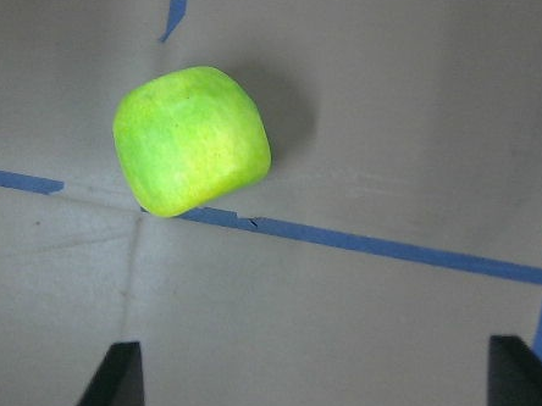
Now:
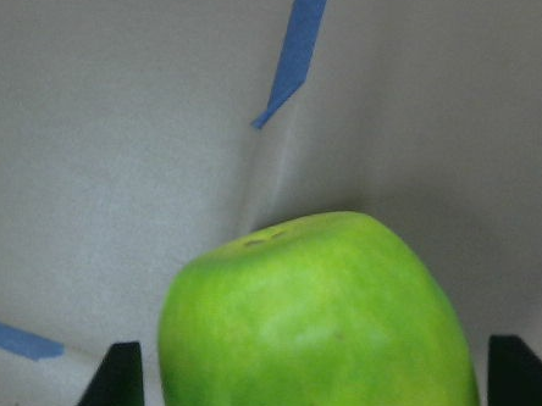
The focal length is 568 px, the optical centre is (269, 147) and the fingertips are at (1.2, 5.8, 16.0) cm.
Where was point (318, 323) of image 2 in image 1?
[180, 96]
